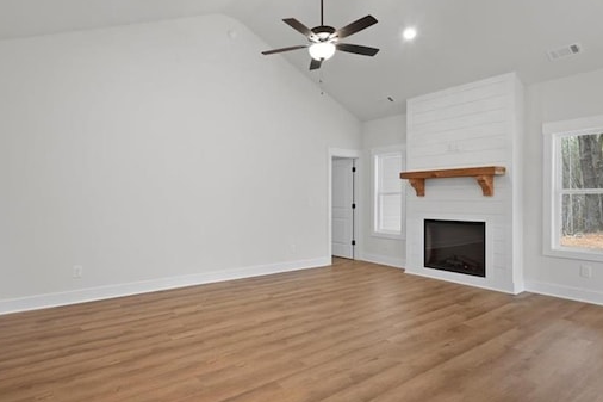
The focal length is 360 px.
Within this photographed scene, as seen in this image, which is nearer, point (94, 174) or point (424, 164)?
point (94, 174)

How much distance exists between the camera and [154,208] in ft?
15.1

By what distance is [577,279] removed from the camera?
461cm

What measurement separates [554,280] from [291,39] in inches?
190

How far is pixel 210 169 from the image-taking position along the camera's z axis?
5.15 meters

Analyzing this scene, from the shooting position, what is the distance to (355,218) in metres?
7.34

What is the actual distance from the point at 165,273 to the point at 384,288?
2.97 metres

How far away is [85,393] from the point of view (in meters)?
2.20

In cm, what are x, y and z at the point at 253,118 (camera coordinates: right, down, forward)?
(-78, -130, 566)

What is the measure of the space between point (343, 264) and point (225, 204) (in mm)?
2643

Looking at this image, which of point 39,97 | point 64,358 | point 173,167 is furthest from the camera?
point 173,167

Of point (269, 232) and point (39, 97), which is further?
point (269, 232)

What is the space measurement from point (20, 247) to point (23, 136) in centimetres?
121

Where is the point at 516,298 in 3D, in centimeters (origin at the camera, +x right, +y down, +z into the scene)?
(259, 119, 460)

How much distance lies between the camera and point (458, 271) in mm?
5484

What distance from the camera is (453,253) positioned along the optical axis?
5622mm

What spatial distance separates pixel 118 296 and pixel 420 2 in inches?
198

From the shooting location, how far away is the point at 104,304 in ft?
13.1

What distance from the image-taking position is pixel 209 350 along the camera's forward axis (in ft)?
9.48

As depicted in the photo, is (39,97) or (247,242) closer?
(39,97)

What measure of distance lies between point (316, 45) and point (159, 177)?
2.66m

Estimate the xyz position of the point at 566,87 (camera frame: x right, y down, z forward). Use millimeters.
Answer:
(3215, -1382, 4705)

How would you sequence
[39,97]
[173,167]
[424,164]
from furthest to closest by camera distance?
[424,164]
[173,167]
[39,97]
